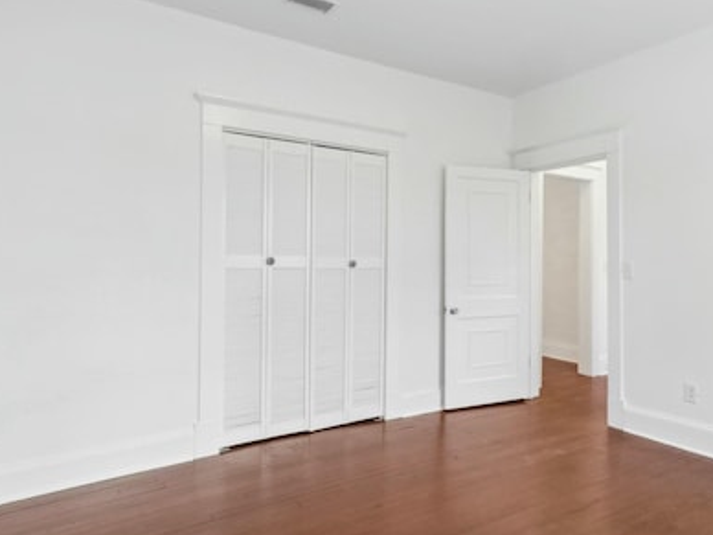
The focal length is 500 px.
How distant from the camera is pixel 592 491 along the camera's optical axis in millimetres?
2513

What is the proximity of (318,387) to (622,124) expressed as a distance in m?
2.97

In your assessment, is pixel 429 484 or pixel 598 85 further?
pixel 598 85

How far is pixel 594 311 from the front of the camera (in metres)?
5.18

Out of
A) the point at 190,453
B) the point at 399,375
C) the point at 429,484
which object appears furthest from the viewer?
the point at 399,375

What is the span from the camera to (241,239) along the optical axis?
3447mm

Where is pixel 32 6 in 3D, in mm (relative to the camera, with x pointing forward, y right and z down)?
(2948, -1698, -1395)

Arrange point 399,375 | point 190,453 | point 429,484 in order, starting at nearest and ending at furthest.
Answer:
point 429,484 → point 190,453 → point 399,375

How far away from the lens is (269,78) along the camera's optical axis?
354 centimetres

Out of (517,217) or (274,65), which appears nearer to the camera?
(274,65)

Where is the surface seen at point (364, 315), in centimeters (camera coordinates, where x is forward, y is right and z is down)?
(388, 9, 37)

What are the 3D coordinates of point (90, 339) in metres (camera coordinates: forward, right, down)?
(3.04, -1.45, 0.40)

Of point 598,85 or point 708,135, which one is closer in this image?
point 708,135

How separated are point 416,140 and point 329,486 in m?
2.68

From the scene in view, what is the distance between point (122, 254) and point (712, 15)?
3.85 metres

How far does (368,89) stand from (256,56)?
86 cm

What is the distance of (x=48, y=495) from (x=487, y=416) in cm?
286

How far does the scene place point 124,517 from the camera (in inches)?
102

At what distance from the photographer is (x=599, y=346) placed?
5249 mm

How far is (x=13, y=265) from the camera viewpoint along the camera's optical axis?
9.45 feet

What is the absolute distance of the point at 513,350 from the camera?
4318 mm

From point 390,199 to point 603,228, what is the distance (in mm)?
2948

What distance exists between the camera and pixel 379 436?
3.56 meters
